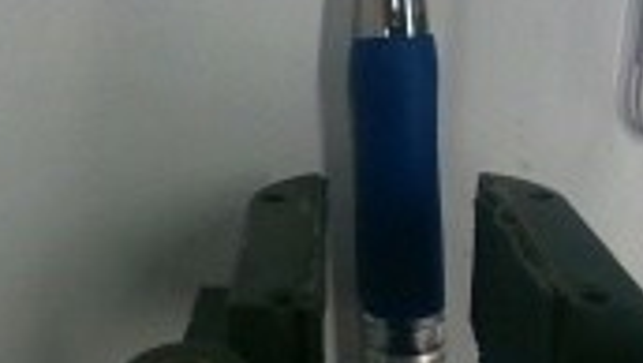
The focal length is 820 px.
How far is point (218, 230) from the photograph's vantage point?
0.109 meters

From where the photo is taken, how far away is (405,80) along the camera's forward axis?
0.090 meters

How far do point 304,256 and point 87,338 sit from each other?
4.0 centimetres

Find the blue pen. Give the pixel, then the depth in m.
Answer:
(398, 177), 0.090 m

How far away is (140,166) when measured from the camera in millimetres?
103

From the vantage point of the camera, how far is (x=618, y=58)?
0.136m

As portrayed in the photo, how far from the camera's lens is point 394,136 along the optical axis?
0.295 ft

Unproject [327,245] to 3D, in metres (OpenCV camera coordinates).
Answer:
(0.001, 0.009, 0.116)

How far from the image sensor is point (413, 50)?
9.0cm

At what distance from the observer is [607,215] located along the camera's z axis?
14.0 cm

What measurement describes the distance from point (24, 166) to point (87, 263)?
0.047ft

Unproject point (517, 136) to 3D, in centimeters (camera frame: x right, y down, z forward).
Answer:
(3.1, -0.7, 12.9)

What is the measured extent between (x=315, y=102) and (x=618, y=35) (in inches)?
2.23

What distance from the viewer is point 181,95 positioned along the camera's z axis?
10.3 centimetres

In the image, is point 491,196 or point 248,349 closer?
point 248,349

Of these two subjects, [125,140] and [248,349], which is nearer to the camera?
[248,349]

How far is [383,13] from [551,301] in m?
0.041
